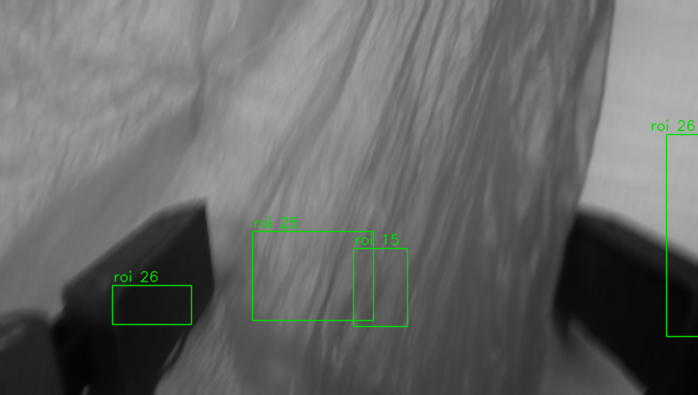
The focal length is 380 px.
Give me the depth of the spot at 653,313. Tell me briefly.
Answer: 6.5 centimeters, roughly.
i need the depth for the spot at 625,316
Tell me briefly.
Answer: Looks like 7.1 centimeters.
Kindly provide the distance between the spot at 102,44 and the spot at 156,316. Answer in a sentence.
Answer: It's about 11.1 centimeters.
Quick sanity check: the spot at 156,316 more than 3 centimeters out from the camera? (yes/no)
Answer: Yes
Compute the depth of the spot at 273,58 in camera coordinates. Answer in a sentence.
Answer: It's roughly 11.9 centimeters from the lens.
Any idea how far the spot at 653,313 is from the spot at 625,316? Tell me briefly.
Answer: Roughly 0.6 centimeters in a straight line.
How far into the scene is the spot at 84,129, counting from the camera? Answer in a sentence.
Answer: It's 10.6 centimeters away.
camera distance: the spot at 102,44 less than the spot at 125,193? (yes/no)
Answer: No
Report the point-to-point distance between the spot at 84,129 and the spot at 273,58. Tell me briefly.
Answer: Close to 5.9 centimeters.
